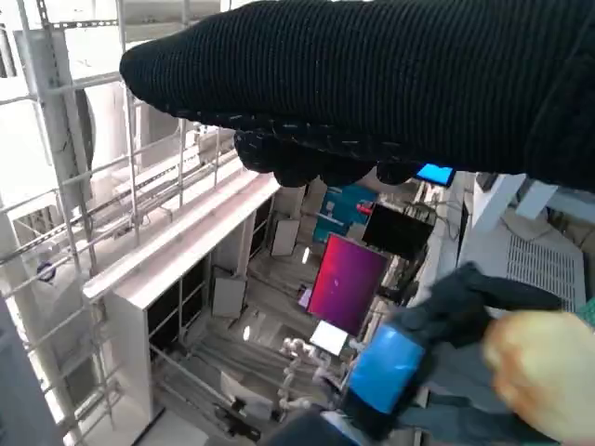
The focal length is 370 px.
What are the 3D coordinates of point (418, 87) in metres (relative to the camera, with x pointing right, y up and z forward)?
(0.031, 0.034, 0.094)

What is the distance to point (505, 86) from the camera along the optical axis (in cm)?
8.8

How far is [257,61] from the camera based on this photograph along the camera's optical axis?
10.1cm

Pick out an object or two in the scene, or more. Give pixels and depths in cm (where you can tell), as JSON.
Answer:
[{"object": "roll", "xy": [544, 373]}, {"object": "glove", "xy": [373, 85], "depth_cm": 9.6}]

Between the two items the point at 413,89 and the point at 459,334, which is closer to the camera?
the point at 413,89

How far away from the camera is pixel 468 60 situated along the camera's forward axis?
0.089 metres

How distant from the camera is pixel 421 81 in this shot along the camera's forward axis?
9.3 centimetres

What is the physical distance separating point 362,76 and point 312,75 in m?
0.013

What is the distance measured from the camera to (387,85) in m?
0.095

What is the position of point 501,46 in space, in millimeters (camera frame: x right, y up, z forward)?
(47, 40, 86)

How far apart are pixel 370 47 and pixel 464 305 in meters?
0.178

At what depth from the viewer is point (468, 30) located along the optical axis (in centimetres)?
8.8

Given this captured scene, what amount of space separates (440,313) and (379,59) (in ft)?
0.571

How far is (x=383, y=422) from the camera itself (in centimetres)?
23.4

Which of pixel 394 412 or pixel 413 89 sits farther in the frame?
pixel 394 412

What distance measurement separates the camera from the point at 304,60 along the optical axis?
100 millimetres
